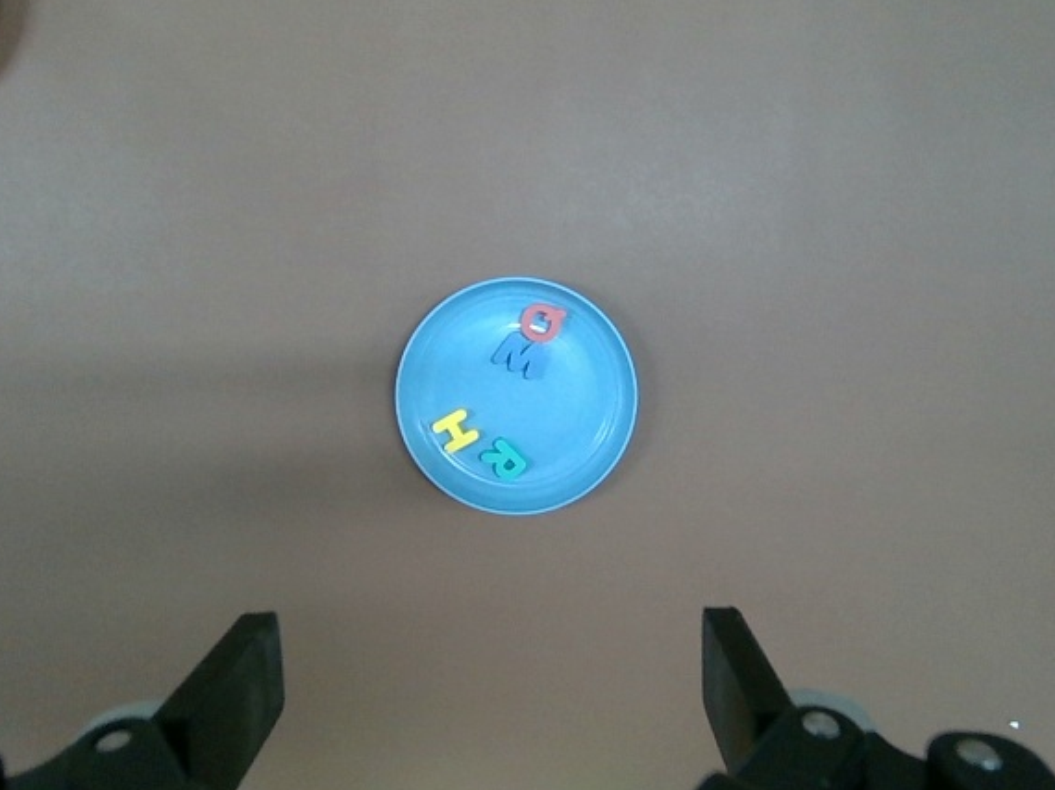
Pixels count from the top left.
Is the width of the blue plate at pixel (519, 393) above 36 cm?
no
Estimate the distance from the camera to the blue plate at pixel (519, 393). Measure in cm.
The blue plate at pixel (519, 393) appears at a camera distance of 60.7 cm.
